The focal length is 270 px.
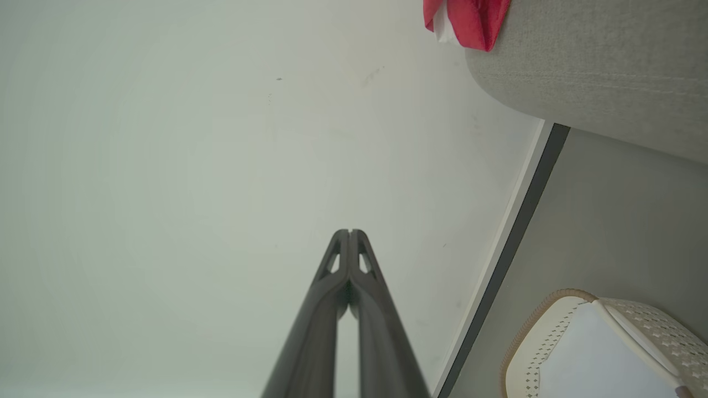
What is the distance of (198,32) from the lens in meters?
0.437

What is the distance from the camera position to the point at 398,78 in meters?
0.488

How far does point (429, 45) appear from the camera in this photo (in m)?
0.466

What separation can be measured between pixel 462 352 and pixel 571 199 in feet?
1.893

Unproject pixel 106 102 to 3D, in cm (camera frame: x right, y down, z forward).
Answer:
(-44.6, -21.6, 47.2)

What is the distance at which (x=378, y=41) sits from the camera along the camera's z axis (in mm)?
459

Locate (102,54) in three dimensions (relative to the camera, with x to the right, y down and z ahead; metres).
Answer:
(-0.425, -0.285, 0.436)

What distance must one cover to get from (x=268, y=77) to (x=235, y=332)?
0.678m

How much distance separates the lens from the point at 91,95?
46.3 centimetres

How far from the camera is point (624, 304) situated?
1.199ft

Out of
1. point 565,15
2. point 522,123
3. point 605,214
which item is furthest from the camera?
point 522,123

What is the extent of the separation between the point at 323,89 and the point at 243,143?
189mm

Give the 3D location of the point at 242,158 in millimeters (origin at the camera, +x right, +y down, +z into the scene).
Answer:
(-219, -124, 542)

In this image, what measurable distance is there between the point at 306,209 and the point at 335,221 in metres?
0.073

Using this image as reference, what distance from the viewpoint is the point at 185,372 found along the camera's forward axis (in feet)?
2.770

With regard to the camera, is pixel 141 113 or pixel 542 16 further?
pixel 141 113

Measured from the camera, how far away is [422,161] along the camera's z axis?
56.3 centimetres

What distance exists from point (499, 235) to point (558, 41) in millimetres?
535

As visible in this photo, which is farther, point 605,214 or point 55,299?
point 55,299

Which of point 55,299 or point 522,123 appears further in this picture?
point 55,299

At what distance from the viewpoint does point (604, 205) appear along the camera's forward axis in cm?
47.1

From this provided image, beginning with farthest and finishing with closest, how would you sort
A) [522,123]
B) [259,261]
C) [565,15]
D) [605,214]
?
[259,261] > [522,123] > [605,214] > [565,15]

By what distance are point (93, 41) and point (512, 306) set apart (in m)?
1.038
